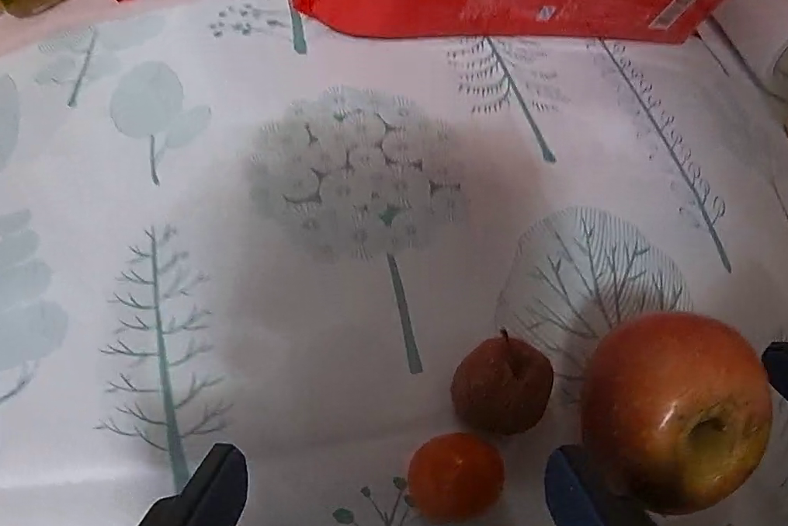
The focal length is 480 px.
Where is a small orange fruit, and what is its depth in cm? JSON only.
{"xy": [457, 475], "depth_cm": 12.2}
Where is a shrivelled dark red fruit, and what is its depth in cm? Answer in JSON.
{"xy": [502, 386], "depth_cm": 13.3}
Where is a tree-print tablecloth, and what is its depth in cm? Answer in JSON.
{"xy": [98, 237], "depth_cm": 15.6}
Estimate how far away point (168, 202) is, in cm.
16.4
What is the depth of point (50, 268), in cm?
15.0
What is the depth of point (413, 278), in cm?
16.7
